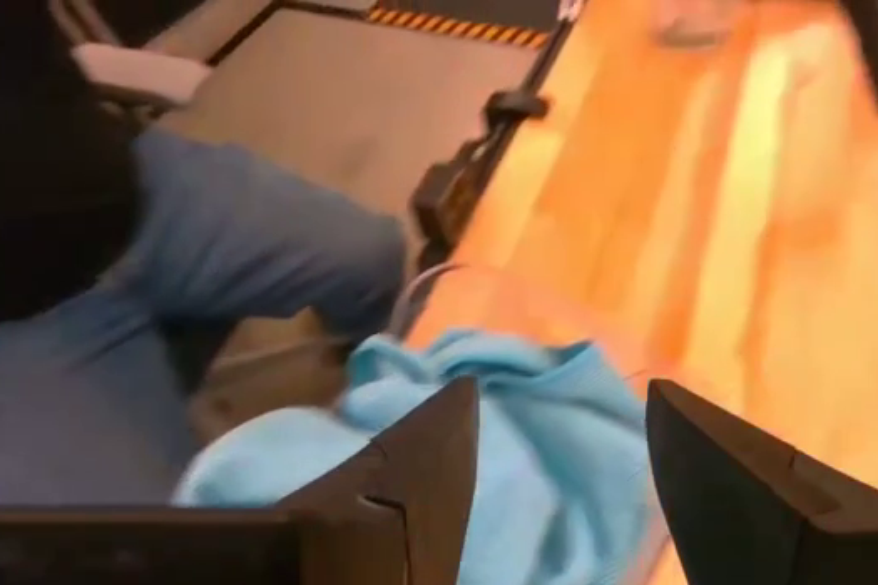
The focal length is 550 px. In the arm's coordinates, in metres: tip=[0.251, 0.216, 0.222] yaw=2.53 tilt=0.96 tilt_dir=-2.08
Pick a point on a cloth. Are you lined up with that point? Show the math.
Cloth: pixel (559, 517)
Going straight down, the gripper lands at: (590, 533)
Offset right in the image ≈ -0.012 m
Offset up in the image ≈ 0.006 m
Image right, in the arm's axes = (cos(yaw), sin(yaw)) = (cos(2.53), sin(2.53)) = (-0.819, 0.574)
Image up, in the arm's axes = (-sin(yaw), cos(yaw)) = (-0.574, -0.819)
Move = offset right × image right + offset up × image up = -0.012 × (-0.819, 0.574) + 0.006 × (-0.574, -0.819) = (0.006, -0.012) m
Goal = tip + move = (0.251, 0.216) + (0.006, -0.012) = (0.257, 0.204) m
Distance to move = √(0.006² + (-0.012)²) = 0.013 m
Lined up (within 0.02 m)? 0.013 < 0.02, so yes
